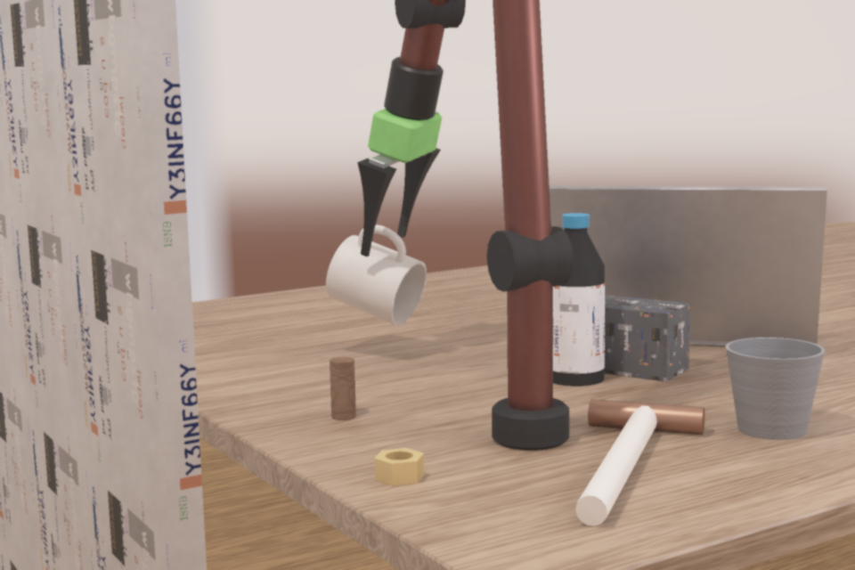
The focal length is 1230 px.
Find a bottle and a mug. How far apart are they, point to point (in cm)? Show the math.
Bottle: pixel (580, 312), depth ≈ 135.5 cm
Mug: pixel (377, 278), depth ≈ 146.2 cm
Gap across the image ≈ 23.1 cm
Depth gap = 146.2 - 135.5 = 10.7 cm
Distance = √(gap across the image² + depth gap²) = √(23.1² + 10.7²) = 25.5 cm
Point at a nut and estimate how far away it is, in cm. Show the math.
Location: (399, 467)
Edges: (375, 468), (423, 466)
Size in pixels = √((423 - 375)² + (468 - 466)²) = 48 px
Actual size ≈ 4.2 cm
Depth = focal length × actual size / size in pixels = 1230 × 4.2 / 48 = 107.6 cm
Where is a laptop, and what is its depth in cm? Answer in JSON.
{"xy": [711, 253], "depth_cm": 148.6}
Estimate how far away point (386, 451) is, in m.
1.09
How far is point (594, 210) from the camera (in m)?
1.49
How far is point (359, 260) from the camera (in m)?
1.48
